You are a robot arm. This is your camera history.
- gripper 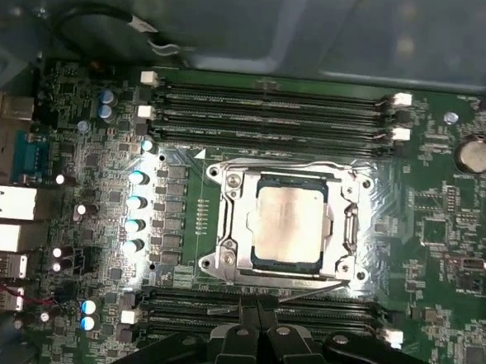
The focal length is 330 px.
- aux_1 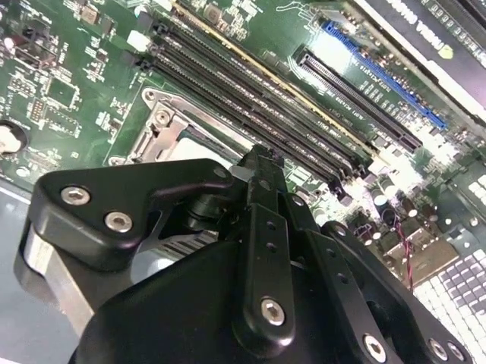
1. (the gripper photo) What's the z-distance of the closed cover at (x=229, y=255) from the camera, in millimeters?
191
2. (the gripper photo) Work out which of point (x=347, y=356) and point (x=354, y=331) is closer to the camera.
point (x=347, y=356)
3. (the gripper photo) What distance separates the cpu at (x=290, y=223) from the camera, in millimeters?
192
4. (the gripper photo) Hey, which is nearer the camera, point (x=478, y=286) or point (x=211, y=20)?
point (x=211, y=20)
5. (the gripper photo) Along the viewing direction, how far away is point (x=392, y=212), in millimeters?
203
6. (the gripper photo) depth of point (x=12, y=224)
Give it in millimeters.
166
